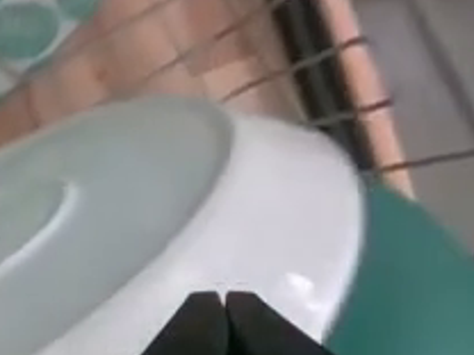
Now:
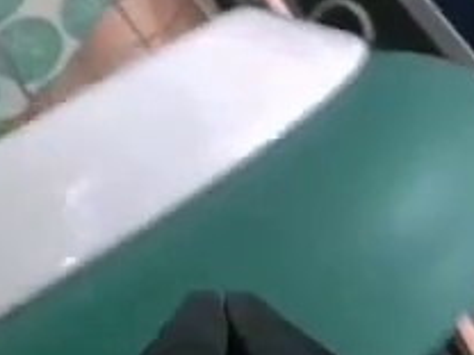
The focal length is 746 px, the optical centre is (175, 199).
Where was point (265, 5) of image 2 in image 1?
out of view
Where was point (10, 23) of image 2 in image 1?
out of view
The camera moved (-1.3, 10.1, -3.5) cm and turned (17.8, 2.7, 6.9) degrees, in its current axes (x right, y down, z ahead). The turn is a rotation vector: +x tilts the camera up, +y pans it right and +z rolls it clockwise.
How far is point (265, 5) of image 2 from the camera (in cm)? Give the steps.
In image 1: out of view, so can't triangulate
Depth by eye ~ 41.1 cm
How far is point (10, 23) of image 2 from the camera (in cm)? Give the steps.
In image 1: out of view, so can't triangulate
Depth by eye ~ 31.7 cm
